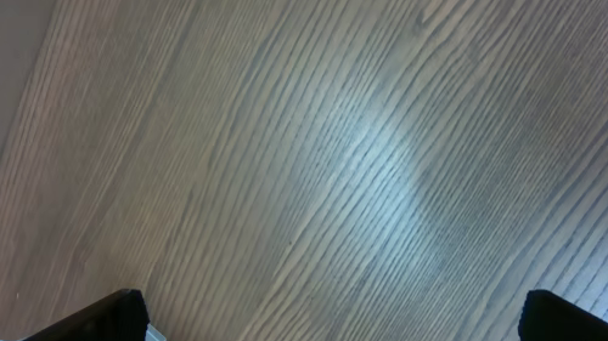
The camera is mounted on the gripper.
front-most of point (200, 186), point (579, 290): point (579, 290)
point (100, 98) vs point (307, 50) farther: point (100, 98)
depth at point (485, 1): 0.303 meters
